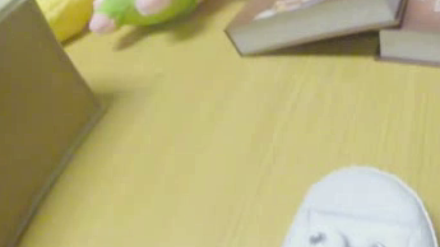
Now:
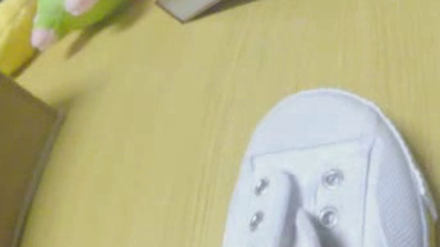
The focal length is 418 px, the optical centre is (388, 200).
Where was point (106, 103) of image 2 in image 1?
[152, 109]
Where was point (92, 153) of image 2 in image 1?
[126, 156]
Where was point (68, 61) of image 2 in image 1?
[117, 53]
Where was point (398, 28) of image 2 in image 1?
[437, 120]
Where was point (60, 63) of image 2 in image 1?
[109, 51]
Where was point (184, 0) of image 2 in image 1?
[250, 36]
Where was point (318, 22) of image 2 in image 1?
[369, 95]
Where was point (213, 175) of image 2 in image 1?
[248, 211]
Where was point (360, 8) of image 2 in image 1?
[408, 92]
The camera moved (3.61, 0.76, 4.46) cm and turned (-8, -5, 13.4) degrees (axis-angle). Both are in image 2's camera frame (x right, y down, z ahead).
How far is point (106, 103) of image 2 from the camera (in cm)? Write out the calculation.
Same point in image 1: (152, 109)
Lens distortion: too large to triangulate
Depth by eye ≈ 31.1 cm
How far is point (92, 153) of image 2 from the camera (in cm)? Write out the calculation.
Same point in image 1: (126, 156)
Lens distortion: too large to triangulate
Depth by eye ≈ 29.0 cm
